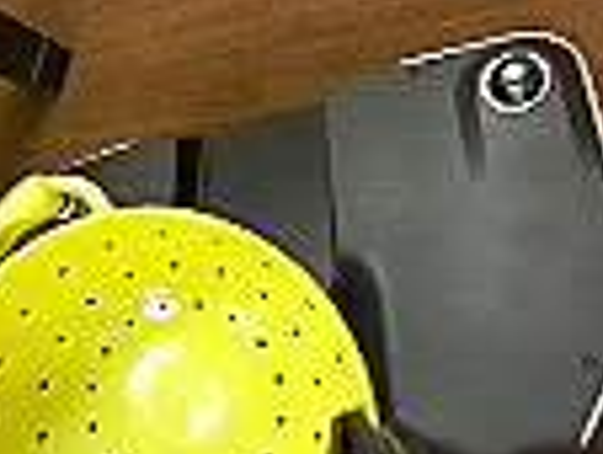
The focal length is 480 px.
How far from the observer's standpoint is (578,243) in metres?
0.37

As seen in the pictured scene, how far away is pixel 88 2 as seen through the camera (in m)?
0.93

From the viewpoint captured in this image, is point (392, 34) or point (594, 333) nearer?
point (594, 333)

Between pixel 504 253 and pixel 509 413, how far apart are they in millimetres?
121

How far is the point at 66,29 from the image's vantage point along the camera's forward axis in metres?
0.93

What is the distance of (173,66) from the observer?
85.2cm

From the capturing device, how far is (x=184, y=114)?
0.82 m

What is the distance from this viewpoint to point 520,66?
409 mm

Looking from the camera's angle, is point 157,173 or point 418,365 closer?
point 418,365

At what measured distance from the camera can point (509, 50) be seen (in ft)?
1.39

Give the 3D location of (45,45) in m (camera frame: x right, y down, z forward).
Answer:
(-0.502, -0.357, 0.928)

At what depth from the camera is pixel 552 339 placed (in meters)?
0.36

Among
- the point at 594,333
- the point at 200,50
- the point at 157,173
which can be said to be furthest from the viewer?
the point at 200,50

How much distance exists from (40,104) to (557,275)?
971 millimetres

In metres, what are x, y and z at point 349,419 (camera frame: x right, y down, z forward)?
(0.011, 0.044, 0.111)

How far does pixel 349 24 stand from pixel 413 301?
0.50 m

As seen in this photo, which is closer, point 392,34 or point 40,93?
point 392,34

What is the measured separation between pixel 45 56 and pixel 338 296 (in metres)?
0.83

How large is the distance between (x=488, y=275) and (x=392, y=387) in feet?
0.39

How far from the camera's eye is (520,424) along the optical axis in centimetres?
35.7

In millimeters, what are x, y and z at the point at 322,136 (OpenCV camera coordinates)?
(23, -101, 534)

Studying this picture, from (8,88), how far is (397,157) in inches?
37.01

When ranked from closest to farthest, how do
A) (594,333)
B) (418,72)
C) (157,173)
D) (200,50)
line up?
(594,333) → (418,72) → (157,173) → (200,50)
